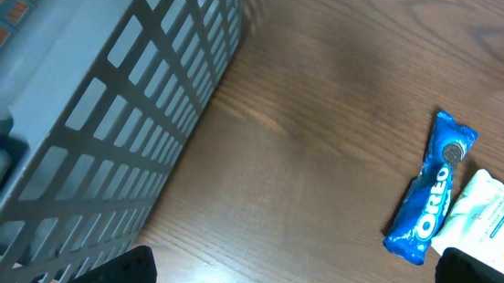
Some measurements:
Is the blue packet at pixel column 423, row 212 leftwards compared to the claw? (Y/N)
N

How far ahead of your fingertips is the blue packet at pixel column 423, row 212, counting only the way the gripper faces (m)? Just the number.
0.208

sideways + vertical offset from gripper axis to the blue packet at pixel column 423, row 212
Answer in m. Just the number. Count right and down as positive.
(0.149, 0.134)

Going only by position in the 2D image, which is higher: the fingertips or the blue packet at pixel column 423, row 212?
the blue packet at pixel column 423, row 212

